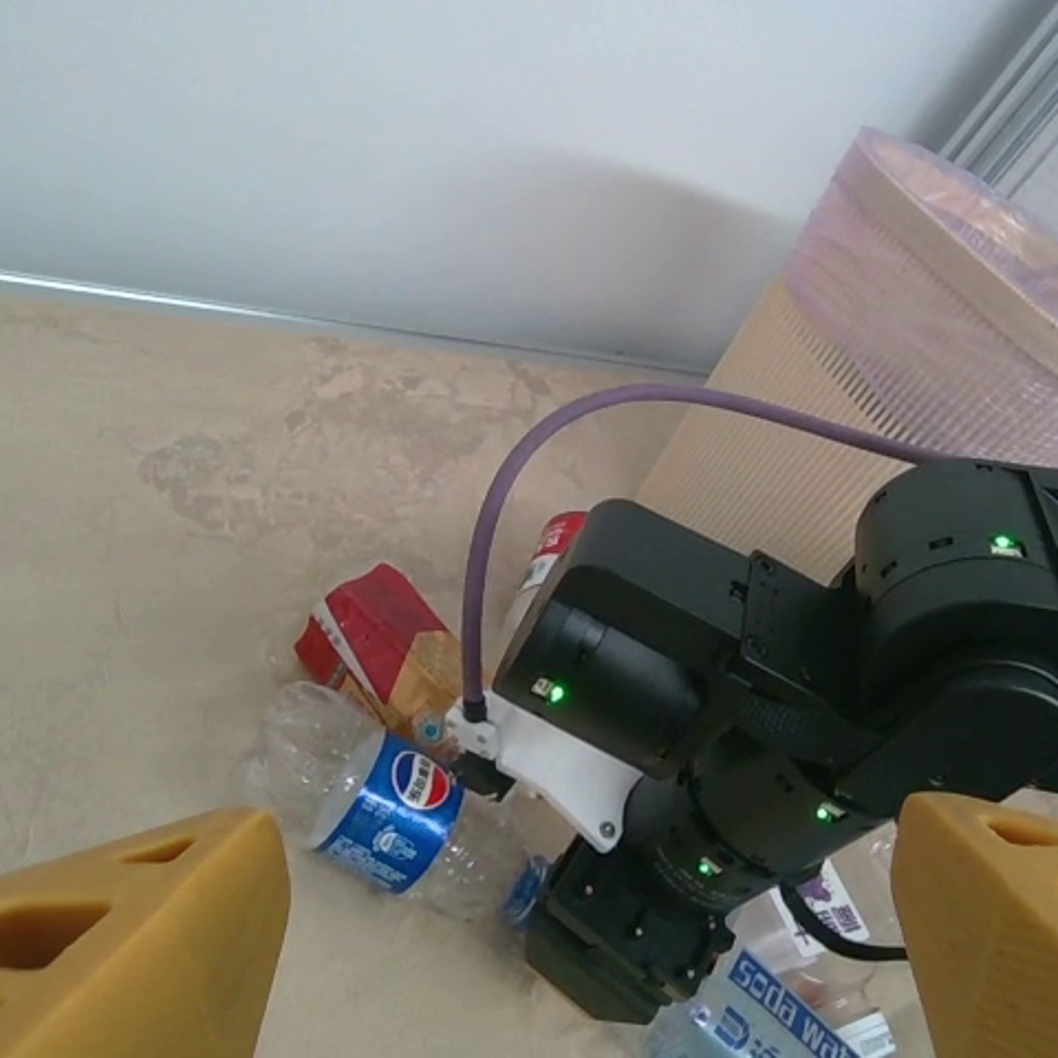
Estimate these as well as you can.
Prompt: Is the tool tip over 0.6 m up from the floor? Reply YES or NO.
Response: NO

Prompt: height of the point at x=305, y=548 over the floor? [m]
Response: About 0.000 m

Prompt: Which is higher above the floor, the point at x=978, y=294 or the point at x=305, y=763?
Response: The point at x=978, y=294

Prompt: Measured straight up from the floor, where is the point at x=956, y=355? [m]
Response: About 0.260 m

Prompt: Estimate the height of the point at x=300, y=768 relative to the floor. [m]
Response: About 0.052 m

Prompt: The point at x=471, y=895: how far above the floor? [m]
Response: About 0.032 m

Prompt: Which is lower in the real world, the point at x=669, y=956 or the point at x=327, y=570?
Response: The point at x=327, y=570

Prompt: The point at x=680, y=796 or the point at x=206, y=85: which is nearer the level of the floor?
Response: The point at x=206, y=85

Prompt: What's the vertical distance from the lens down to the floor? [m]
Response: About 0.366 m

